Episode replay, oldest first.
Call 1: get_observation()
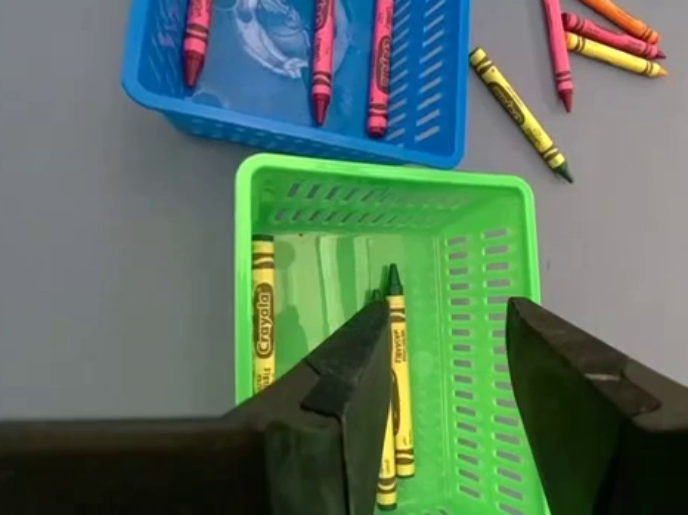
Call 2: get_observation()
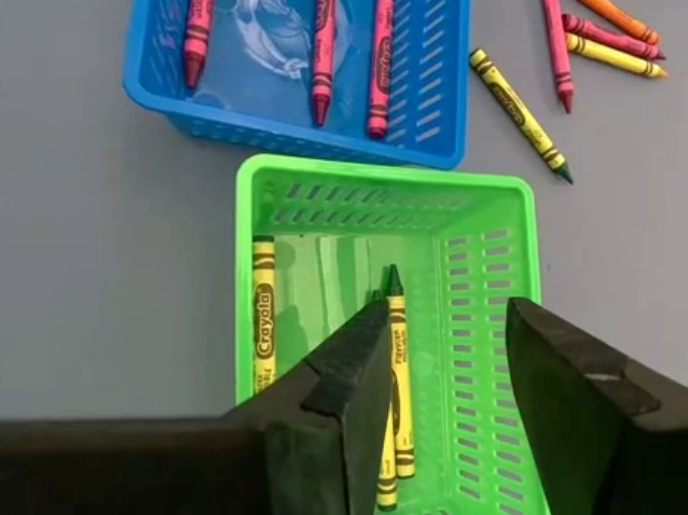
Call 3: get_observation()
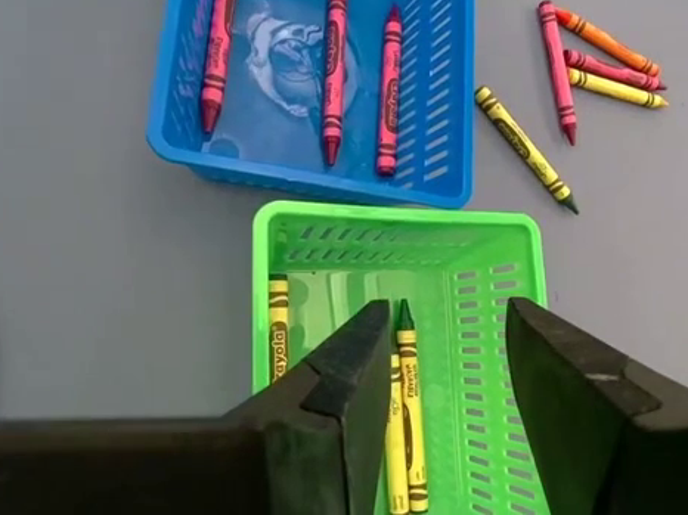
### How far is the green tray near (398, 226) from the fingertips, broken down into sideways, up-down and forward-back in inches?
left: 0.5; up: 0.0; forward: 2.8

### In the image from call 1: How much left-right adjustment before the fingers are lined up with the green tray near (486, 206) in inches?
right: 1.0

